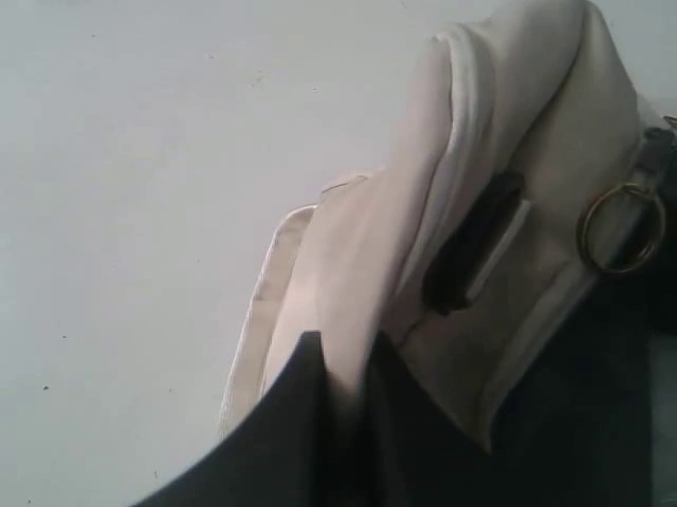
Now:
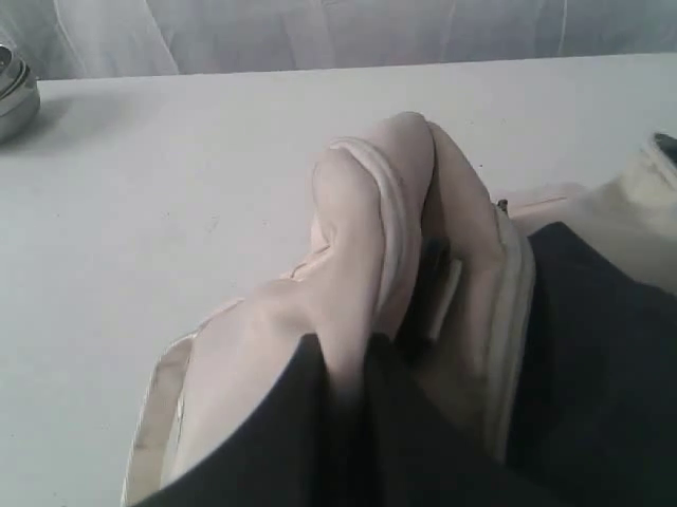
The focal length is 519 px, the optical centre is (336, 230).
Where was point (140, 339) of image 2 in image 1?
[163, 188]
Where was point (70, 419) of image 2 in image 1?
[80, 254]
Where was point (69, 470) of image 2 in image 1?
[72, 305]
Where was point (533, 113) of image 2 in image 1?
[650, 24]
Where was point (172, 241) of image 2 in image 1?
[212, 90]
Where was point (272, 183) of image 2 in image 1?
[331, 47]
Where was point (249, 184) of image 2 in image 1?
[305, 43]
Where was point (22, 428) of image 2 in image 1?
[29, 253]
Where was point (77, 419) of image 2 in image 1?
[87, 256]
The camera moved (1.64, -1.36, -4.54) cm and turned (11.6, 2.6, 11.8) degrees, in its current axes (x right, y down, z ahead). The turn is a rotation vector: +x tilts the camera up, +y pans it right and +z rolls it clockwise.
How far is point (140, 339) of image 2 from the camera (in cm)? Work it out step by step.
Match in image 1: (163, 188)
Lens distortion: small
Corrected for the turn = (163, 188) rotated by (-11.6, -2.6, -11.8) degrees = (140, 333)
Disparity in y = 333 − 339 = -6 px, too small to triangulate
Depth ≈ 42.6 cm
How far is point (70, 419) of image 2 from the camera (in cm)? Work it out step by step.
Match in image 1: (80, 254)
Lens distortion: small
Corrected for the turn = (80, 254) rotated by (-11.6, -2.6, -11.8) degrees = (61, 422)
Disparity in x = 61 − 70 = -9 px, too small to triangulate
Depth ≈ 37.6 cm
